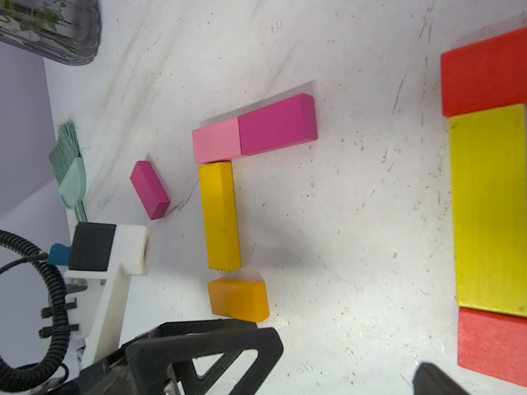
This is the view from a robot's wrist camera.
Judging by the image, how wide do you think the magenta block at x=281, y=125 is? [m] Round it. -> approx. 0.03 m
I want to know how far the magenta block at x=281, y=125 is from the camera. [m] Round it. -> approx. 0.21 m
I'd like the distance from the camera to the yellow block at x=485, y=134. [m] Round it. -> approx. 0.14 m
